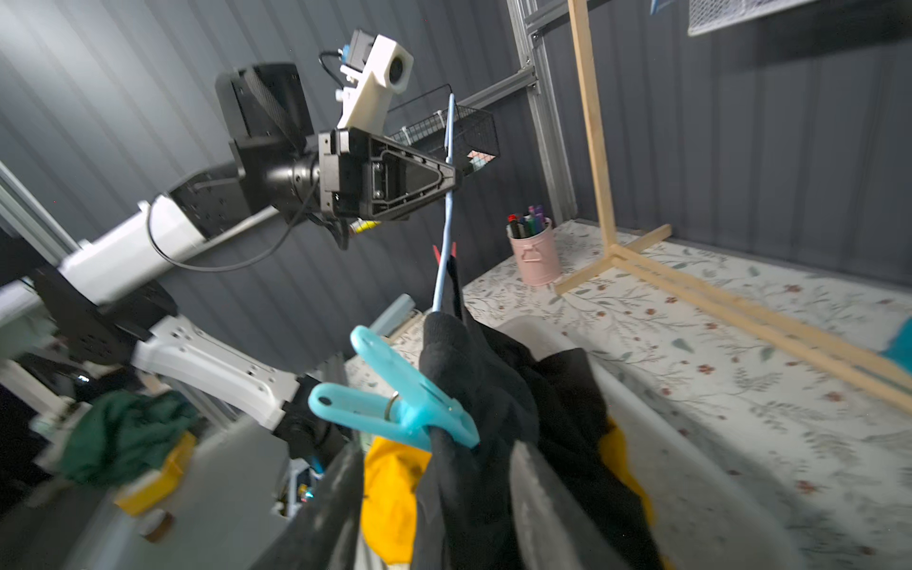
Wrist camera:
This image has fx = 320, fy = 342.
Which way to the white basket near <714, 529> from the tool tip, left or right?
Right
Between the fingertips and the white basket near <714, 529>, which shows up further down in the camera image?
The white basket near <714, 529>
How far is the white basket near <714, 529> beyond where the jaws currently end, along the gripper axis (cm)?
8.5 cm
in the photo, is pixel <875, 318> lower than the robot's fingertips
No
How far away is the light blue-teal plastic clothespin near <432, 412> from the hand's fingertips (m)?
0.014 m
